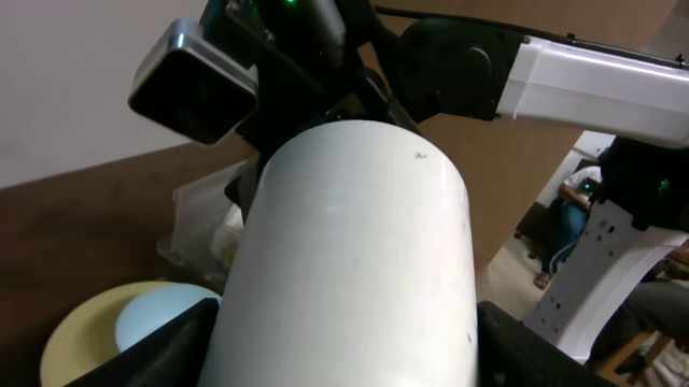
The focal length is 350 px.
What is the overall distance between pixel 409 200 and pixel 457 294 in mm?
25

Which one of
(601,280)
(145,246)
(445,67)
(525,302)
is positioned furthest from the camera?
(525,302)

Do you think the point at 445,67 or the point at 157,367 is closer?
the point at 157,367

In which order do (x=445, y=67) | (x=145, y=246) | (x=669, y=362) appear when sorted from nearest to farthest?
(x=445, y=67) → (x=145, y=246) → (x=669, y=362)

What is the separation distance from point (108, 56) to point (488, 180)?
86.9 cm

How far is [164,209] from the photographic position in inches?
23.84

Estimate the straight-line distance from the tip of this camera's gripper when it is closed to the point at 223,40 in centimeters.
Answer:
11.7

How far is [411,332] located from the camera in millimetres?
68

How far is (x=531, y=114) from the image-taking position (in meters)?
0.247

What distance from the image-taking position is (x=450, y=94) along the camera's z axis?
0.229m

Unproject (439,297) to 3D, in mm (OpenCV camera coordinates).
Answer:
(20, 23, 76)

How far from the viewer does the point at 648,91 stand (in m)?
0.250

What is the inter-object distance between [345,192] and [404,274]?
0.024m

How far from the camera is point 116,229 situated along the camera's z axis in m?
0.523

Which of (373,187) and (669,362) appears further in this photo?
(669,362)

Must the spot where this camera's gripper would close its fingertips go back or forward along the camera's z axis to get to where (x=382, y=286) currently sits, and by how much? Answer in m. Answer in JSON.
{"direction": "back", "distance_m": 0.023}

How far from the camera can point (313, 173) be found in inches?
3.57

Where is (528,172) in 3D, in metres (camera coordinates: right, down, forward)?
(0.469, -0.055, 0.903)

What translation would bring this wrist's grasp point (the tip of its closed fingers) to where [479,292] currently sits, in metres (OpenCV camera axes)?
(0.314, 0.201, 0.728)

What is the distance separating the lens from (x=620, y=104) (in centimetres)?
25.3

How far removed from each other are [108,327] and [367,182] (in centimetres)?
43.2

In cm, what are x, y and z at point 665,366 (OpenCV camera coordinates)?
(180.1, 97.5, 196.3)

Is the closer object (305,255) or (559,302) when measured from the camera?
(305,255)

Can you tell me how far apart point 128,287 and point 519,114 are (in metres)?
0.461

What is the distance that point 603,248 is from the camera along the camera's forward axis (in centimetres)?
34.3

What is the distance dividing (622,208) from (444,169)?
326 mm

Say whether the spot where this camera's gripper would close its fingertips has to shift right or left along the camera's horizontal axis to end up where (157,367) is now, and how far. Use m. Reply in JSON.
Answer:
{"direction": "left", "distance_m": 0.035}
